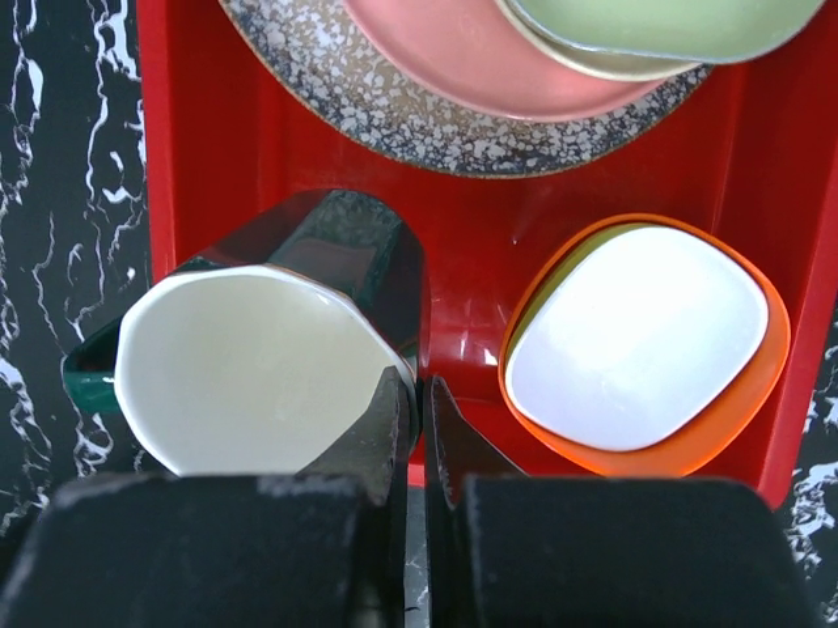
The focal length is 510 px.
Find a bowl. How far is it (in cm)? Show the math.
Position in the image: (671, 29)
Edges: (537, 32), (798, 32)
Span in pixels = 798 - 537 = 261 px
Actual span ≈ 9.9 cm
Distance from the camera = focal length × actual span / span in pixels = 510 × 9.9 / 261 = 19.3 cm
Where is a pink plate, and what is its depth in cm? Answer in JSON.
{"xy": [458, 49], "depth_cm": 22.9}
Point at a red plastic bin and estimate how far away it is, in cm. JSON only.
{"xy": [740, 164], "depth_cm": 25.4}
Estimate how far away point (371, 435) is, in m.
0.095
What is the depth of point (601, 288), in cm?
20.3
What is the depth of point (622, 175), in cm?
27.1
